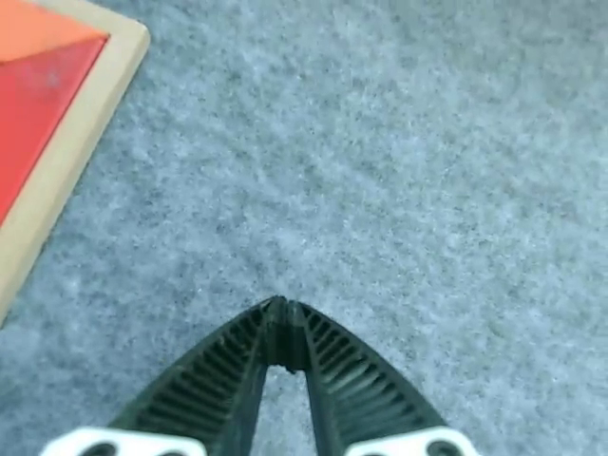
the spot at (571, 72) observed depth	20.2 cm
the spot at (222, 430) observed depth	8.0 cm
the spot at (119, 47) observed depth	14.9 cm
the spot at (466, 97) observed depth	18.5 cm
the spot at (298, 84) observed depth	17.0 cm
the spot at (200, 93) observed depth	16.1 cm
